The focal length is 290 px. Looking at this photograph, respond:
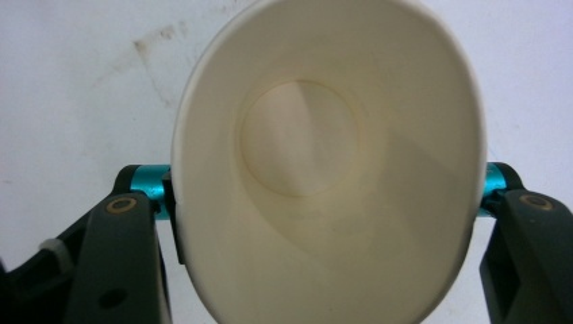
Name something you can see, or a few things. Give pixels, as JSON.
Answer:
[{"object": "empty cup", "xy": [318, 155]}]

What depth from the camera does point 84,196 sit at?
0.531 feet

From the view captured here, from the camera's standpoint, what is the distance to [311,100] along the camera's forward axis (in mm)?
116

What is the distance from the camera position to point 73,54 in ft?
0.527

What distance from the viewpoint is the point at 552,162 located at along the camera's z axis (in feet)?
0.573

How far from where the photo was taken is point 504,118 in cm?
17.3

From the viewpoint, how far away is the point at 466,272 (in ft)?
0.567

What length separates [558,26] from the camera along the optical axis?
174 millimetres

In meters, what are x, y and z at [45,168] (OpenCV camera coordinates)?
(-0.133, 0.004, 0.160)

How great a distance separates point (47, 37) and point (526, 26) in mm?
274

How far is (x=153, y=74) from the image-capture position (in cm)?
16.3

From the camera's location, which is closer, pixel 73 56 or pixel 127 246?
pixel 127 246

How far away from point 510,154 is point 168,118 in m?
0.200

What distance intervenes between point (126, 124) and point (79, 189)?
0.146 ft

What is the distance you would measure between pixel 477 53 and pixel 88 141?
0.751ft

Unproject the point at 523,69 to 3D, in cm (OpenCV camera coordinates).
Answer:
(14.1, -5.5, 17.3)

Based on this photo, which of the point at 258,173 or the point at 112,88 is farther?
the point at 112,88

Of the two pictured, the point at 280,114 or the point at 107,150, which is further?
the point at 107,150
